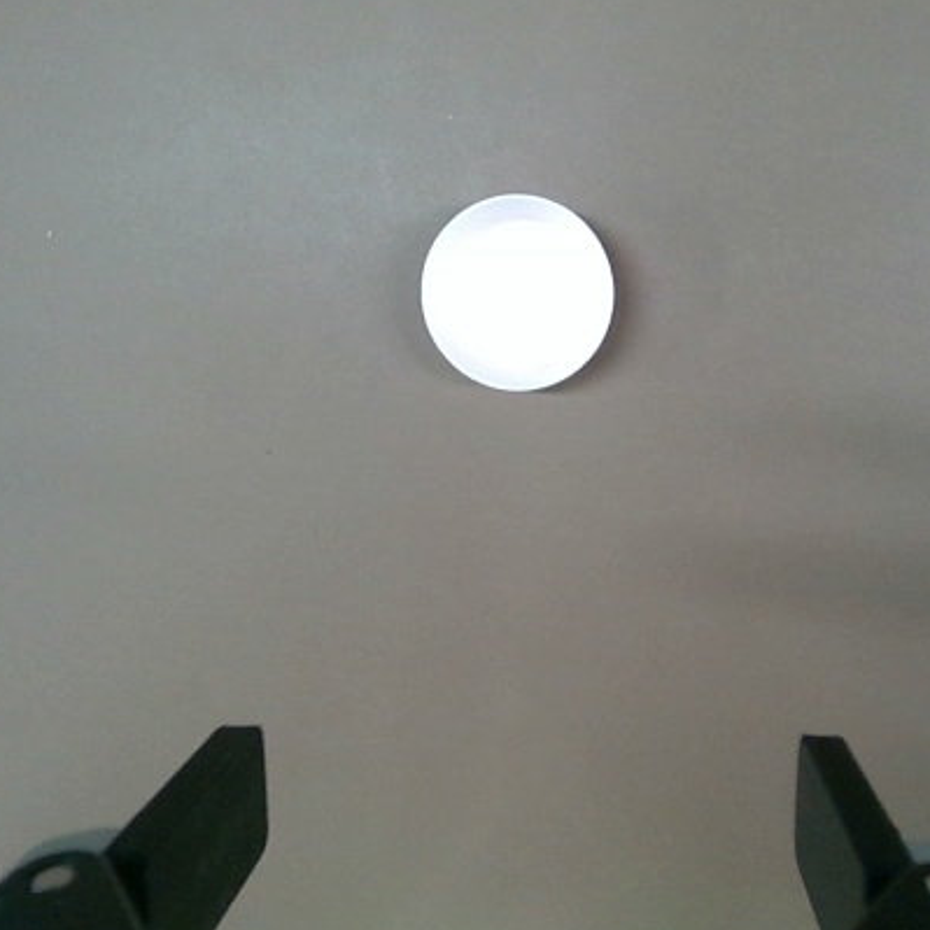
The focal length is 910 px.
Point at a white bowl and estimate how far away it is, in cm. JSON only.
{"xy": [516, 294], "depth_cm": 59.7}
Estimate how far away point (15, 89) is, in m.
0.596
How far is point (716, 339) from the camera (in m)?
0.598
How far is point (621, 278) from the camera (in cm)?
59.6
